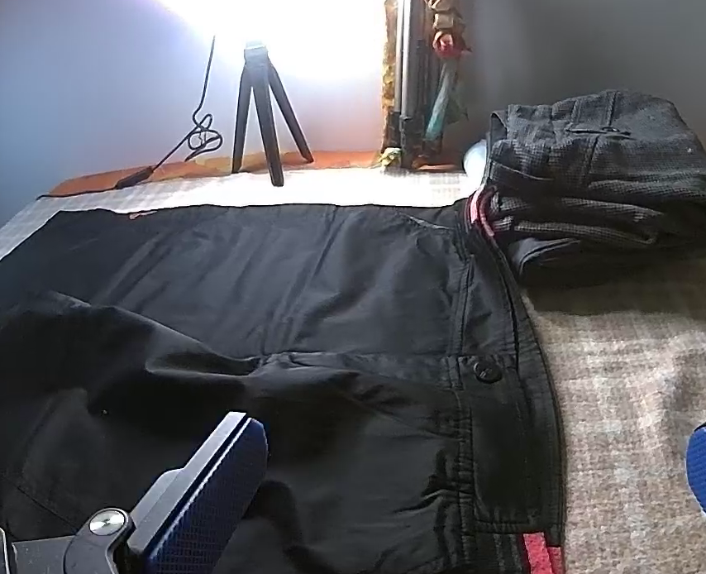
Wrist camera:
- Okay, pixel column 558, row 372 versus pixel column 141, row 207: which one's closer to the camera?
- pixel column 558, row 372
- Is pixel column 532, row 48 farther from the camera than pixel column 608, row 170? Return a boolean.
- true
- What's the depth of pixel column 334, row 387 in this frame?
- around 31.6 cm
